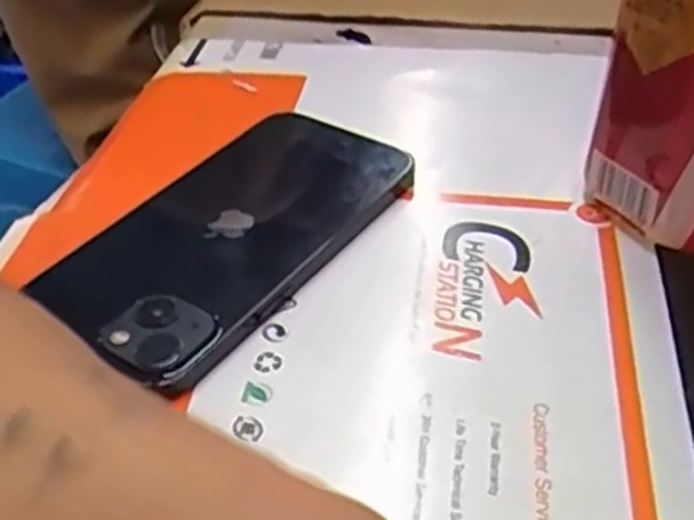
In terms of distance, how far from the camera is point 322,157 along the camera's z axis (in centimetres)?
34.7

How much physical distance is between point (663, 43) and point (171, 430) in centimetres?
22.9

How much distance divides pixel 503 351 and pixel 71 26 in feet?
1.847

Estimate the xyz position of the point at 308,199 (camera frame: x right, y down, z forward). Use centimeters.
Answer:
(-1.4, -2.2, 32.5)

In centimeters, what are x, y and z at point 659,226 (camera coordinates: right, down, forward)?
(10.8, -1.1, 30.0)

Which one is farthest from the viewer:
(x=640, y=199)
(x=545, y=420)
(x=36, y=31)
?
(x=36, y=31)

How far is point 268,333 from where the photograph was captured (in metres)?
0.281

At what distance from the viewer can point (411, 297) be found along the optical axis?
289 millimetres

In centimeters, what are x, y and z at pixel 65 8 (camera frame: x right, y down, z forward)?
(-22.5, -20.1, 70.7)

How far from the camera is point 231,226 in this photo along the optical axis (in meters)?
0.314

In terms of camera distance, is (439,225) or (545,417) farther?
(439,225)

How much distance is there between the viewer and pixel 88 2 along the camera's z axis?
2.261ft

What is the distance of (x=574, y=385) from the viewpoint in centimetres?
25.4

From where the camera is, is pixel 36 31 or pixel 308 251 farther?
pixel 36 31

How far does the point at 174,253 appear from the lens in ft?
0.987

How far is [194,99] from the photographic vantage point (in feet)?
1.374

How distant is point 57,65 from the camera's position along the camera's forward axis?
742mm

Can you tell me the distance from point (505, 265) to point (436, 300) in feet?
0.094

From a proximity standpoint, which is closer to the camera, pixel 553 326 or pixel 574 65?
pixel 553 326

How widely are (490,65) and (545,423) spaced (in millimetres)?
241

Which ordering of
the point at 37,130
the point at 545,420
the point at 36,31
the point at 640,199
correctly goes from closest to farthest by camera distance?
the point at 545,420 < the point at 640,199 < the point at 36,31 < the point at 37,130
